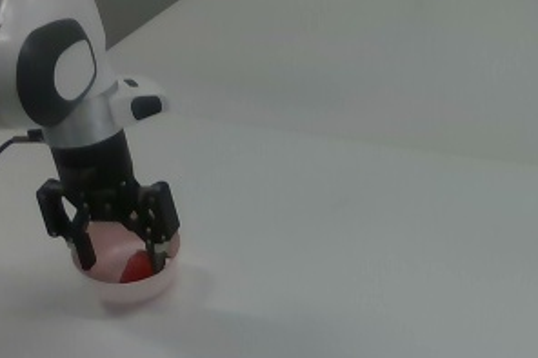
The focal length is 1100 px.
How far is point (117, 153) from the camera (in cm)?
112.2
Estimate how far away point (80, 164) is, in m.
1.11
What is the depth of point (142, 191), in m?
1.15
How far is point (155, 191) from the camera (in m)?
1.14
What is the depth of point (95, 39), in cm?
106.0
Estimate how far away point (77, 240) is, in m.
1.20
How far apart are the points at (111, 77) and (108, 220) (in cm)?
16.3
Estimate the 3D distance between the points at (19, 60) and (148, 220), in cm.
27.8
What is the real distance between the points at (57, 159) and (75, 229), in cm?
10.4
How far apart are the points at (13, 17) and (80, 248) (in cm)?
30.9
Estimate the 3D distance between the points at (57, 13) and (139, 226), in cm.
25.4
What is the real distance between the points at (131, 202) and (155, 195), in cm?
3.2
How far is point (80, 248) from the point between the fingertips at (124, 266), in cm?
5.1
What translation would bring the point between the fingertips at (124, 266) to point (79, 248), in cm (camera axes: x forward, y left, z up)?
-1.3, 4.6, 2.1
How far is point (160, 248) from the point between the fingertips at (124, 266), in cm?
6.0
